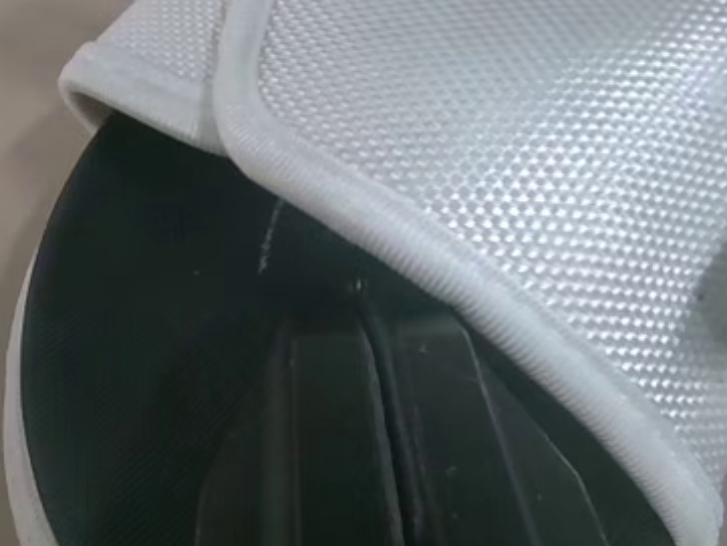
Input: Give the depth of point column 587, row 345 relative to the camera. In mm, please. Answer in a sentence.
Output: From the lens, point column 587, row 345 is about 89 mm away.
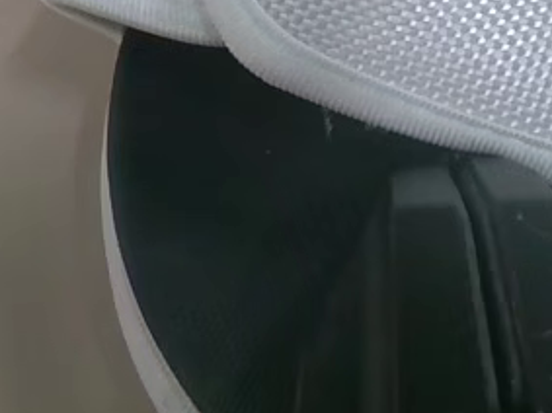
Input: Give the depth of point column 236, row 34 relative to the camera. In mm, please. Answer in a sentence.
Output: From the lens, point column 236, row 34 is about 93 mm away.
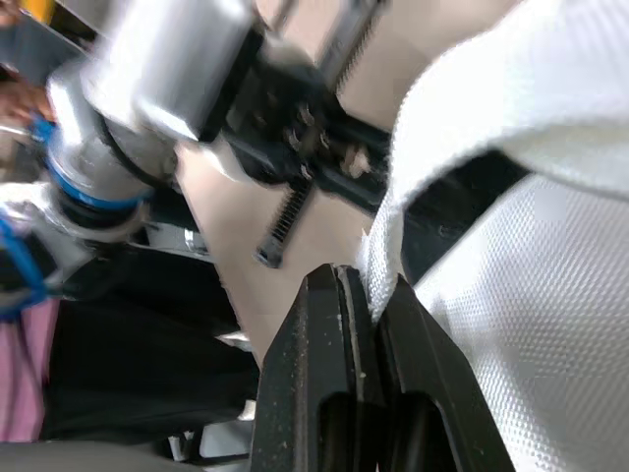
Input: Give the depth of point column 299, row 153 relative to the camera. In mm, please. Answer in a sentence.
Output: From the lens, point column 299, row 153 is about 145 mm away.
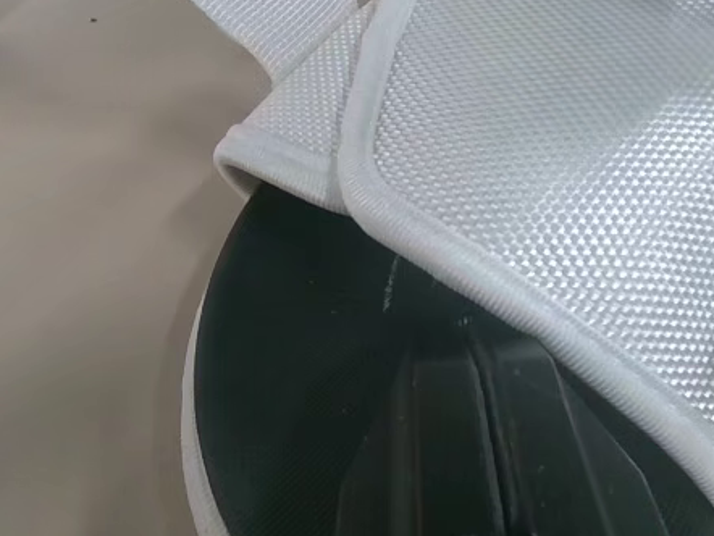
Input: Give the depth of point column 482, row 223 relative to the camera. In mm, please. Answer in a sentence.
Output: From the lens, point column 482, row 223 is about 91 mm away.
